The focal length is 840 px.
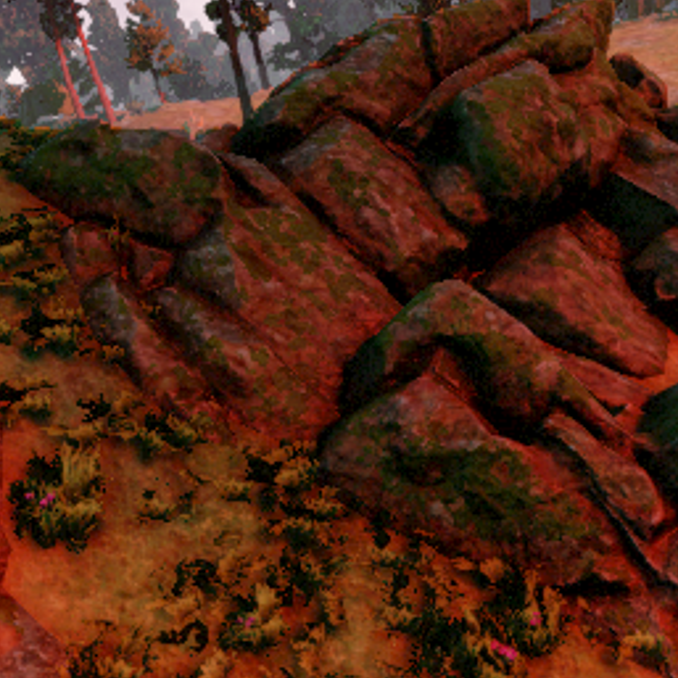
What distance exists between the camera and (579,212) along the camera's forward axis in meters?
11.8

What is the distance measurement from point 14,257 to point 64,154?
65.6 inches

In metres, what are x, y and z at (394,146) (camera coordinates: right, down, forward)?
(0.68, -2.43, 10.32)

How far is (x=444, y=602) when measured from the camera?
6.44 metres

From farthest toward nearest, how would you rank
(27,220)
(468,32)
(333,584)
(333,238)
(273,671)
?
(468,32), (333,238), (27,220), (333,584), (273,671)

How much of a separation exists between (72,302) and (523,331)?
13.5ft

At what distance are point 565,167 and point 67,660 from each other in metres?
7.75

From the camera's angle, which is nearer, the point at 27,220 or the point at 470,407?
the point at 470,407

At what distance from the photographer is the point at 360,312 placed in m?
8.58

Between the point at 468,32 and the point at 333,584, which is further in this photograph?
the point at 468,32

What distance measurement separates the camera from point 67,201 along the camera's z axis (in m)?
8.78

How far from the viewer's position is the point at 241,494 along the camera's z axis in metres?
6.83

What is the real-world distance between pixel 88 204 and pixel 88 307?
1.53 m

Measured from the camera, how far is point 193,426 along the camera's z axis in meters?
7.17

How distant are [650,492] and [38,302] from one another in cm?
540

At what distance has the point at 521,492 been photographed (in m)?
6.77

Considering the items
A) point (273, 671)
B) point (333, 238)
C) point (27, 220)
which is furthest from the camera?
point (333, 238)

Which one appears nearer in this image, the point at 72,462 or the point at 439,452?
the point at 72,462

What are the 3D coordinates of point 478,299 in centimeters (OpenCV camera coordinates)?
(124, -39, 758)

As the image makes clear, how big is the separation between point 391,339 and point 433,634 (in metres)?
2.51

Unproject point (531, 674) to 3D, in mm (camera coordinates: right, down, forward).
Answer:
(1352, 2332, 6256)

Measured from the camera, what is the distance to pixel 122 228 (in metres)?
8.68

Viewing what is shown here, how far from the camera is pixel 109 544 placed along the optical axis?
6.21m
